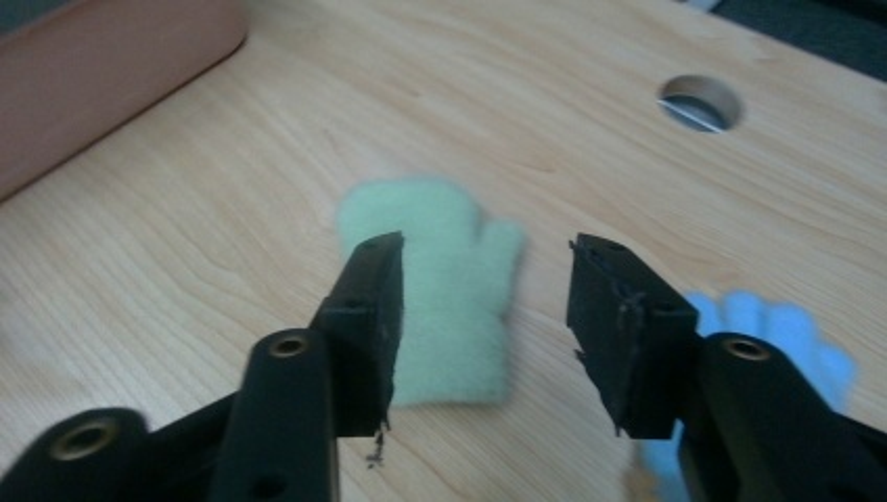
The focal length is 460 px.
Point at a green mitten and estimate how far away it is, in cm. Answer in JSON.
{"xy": [461, 247], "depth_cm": 20.9}
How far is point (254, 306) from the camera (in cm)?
22.0
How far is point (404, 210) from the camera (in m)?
0.218
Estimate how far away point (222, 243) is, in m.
0.238
